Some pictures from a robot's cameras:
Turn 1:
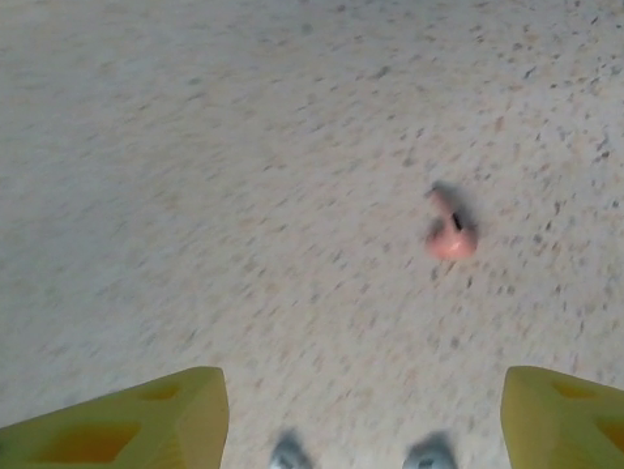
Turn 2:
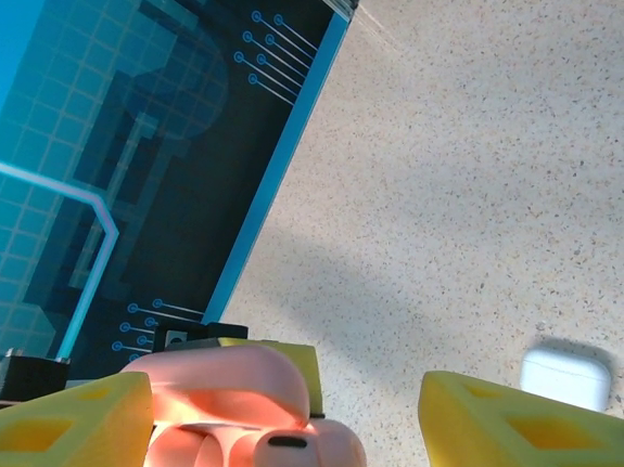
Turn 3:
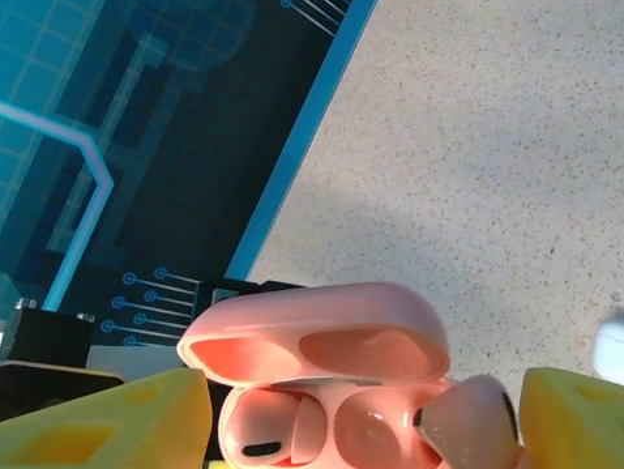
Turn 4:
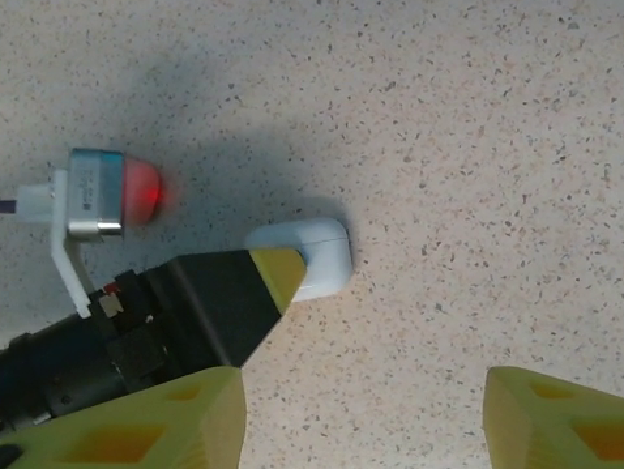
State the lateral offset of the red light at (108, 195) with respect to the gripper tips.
left by 11.7 centimeters
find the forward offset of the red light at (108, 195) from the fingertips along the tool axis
14.5 centimeters
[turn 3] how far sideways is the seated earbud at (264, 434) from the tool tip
left by 2.0 centimeters
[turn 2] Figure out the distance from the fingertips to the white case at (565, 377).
33.0 centimeters
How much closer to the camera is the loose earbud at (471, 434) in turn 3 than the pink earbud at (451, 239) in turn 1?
14.1 centimeters
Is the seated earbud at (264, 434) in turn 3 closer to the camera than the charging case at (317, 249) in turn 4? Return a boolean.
true
